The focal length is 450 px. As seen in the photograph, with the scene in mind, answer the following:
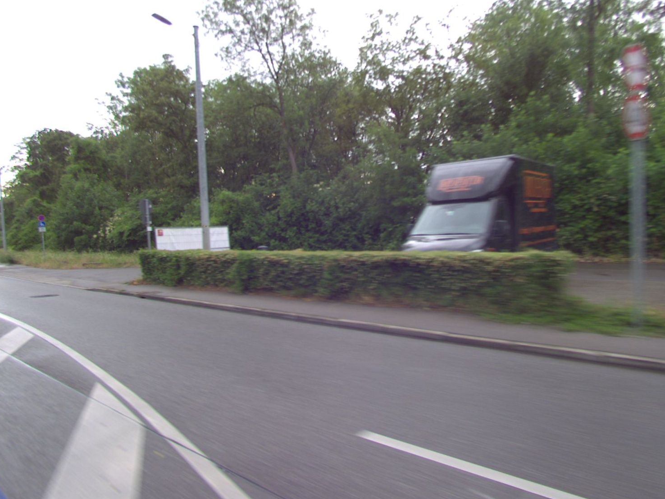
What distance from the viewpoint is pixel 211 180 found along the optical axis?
128 feet

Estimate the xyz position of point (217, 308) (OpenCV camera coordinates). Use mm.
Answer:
(-2577, 1288, 10049)

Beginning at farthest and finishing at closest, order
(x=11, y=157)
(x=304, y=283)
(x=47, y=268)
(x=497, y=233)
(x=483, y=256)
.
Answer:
(x=11, y=157)
(x=47, y=268)
(x=304, y=283)
(x=497, y=233)
(x=483, y=256)

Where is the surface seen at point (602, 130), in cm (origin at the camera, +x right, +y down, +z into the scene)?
(1071, -459, 1805)

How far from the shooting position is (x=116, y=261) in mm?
30479

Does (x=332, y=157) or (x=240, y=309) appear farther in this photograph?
(x=332, y=157)

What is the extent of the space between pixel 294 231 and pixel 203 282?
13404 millimetres

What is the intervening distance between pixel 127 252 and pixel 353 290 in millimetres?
29727

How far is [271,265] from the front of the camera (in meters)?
11.1

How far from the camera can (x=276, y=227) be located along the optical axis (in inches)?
1058

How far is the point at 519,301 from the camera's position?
24.7 ft

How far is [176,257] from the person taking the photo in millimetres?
14166

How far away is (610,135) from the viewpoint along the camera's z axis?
19305 millimetres

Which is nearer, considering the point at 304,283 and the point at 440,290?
the point at 440,290

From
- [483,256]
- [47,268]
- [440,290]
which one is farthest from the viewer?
[47,268]

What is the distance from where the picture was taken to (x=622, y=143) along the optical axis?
19131mm

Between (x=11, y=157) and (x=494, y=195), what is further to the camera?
(x=11, y=157)

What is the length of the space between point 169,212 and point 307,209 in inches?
563

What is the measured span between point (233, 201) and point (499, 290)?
72.8 feet

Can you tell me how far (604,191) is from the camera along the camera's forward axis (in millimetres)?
17049

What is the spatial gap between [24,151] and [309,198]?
65.8m

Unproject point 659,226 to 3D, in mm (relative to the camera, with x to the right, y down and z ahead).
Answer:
(11653, -785, 16324)

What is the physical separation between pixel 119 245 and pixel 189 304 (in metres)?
29.2
